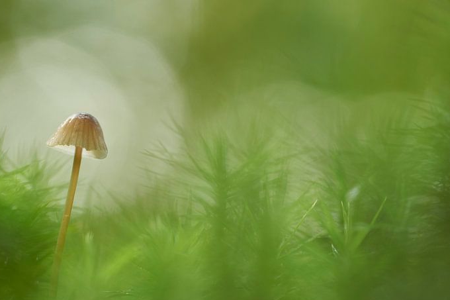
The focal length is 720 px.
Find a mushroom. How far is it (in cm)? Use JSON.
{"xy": [81, 146], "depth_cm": 17.7}
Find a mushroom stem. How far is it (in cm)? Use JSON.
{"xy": [65, 222], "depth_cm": 14.2}
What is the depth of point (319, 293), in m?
0.119
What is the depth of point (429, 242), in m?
0.120
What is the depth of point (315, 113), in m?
0.139
